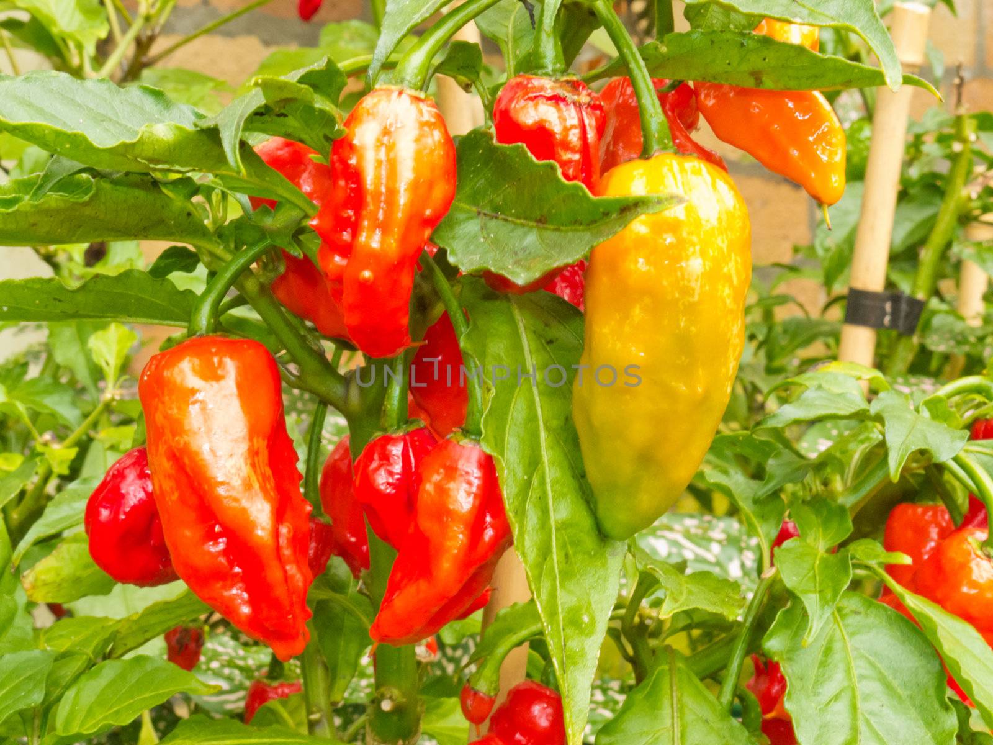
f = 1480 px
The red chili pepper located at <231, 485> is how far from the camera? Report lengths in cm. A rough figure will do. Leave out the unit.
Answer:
30
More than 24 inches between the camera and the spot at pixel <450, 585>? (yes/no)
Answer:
no
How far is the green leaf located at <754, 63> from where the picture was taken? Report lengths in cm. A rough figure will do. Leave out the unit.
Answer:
29
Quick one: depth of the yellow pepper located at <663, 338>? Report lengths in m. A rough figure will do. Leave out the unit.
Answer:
0.28
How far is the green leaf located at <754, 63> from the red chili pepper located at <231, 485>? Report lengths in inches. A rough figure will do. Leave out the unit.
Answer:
5
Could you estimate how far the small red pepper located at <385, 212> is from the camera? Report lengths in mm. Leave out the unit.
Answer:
274
